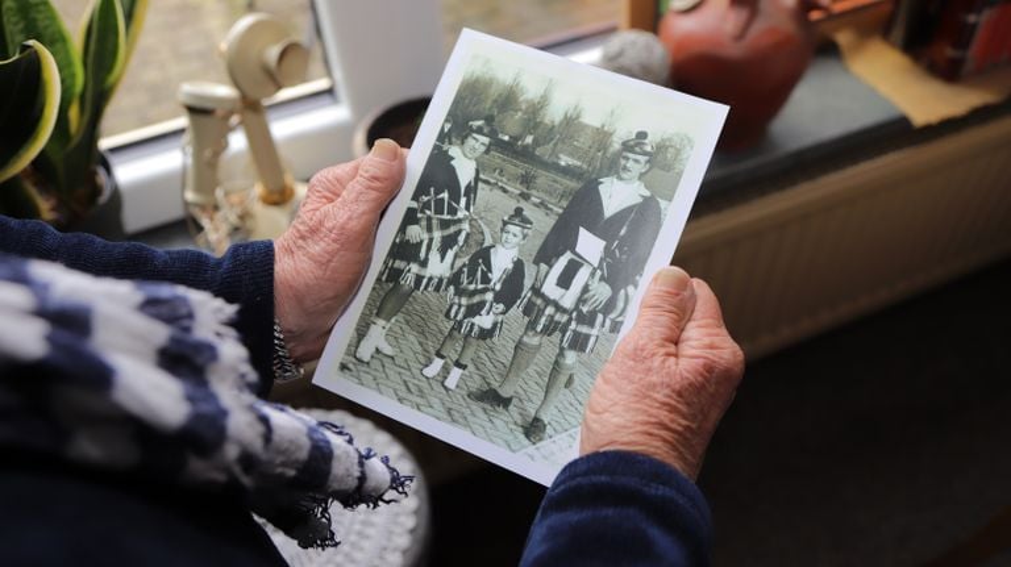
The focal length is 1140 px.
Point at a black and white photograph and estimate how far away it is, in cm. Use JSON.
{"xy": [520, 247], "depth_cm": 73.7}
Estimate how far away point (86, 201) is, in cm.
85.6
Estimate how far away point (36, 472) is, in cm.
49.1
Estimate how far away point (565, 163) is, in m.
0.738
